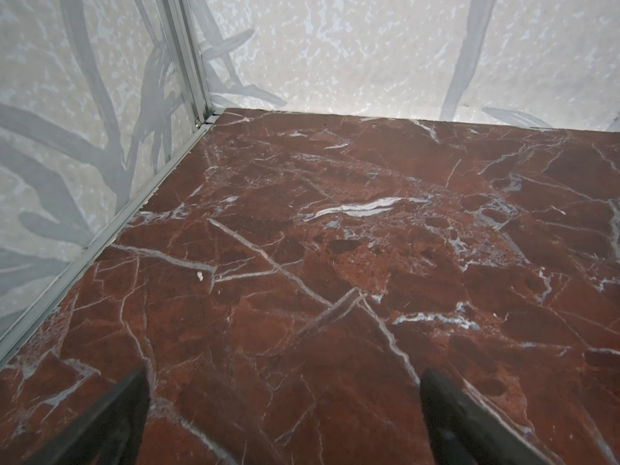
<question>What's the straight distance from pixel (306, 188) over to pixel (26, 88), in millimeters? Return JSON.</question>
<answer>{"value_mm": 268}</answer>
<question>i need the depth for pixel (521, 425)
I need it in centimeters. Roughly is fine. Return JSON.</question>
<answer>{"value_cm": 15}</answer>
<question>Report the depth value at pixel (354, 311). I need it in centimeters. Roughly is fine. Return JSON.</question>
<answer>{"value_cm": 19}</answer>
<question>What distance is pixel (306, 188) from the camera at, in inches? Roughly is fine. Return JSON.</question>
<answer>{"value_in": 11}</answer>
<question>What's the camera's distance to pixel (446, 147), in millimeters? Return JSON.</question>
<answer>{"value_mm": 340}</answer>
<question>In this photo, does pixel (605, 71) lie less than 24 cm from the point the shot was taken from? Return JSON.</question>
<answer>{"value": false}</answer>
